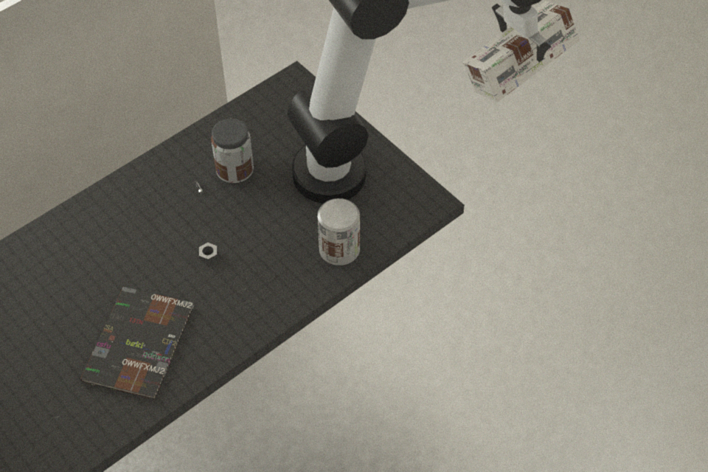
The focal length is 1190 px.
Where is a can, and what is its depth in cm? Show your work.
Position in the image: (338, 231)
Edge pixels: (338, 198), (338, 265)
Size in pixels = 265 - 198 = 67 px
Physical size ≈ 12.4 cm
Depth = focal length × physical size / size in pixels = 1190 × 12.4 / 67 = 220.2 cm
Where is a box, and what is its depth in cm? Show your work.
Position in the image: (520, 53)
Edge pixels: (473, 87), (570, 14)
Size in pixels = √((570 - 473)² + (87 - 14)²) = 121 px
Physical size ≈ 22.8 cm
Depth = focal length × physical size / size in pixels = 1190 × 22.8 / 121 = 224.2 cm
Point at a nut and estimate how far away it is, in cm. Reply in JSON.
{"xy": [208, 257], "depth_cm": 215.2}
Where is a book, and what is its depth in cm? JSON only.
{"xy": [138, 343], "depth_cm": 205.5}
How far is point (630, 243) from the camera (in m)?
3.072
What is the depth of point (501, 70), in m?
2.229
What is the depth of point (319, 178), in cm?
223.4
